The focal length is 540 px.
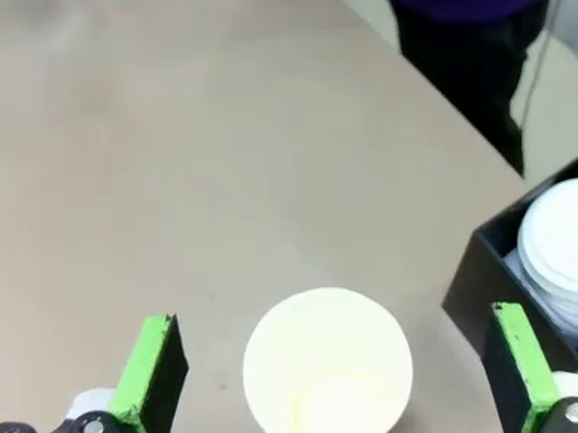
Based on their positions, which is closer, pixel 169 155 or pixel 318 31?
pixel 169 155

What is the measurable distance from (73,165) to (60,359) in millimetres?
213

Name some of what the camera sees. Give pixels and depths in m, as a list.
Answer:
- black box (496, 265): 0.320 m

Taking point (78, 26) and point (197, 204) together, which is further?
point (78, 26)

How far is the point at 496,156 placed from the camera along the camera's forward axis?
20.17 inches

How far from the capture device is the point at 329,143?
0.540m

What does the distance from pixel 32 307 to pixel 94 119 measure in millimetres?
226

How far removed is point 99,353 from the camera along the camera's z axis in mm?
457

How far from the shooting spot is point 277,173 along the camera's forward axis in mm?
529

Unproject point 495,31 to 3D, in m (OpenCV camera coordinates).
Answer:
(0.274, -0.243, 0.657)

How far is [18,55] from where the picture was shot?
2.180 feet

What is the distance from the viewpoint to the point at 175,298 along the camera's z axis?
0.476 metres

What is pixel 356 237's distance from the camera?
48.8 centimetres

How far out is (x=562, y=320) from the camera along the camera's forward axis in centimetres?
31.6

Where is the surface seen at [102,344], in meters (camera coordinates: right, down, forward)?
(-0.167, 0.116, 0.460)

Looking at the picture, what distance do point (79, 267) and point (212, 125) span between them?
0.201m

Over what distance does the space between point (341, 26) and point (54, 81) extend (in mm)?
366

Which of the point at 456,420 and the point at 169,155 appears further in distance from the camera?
the point at 169,155
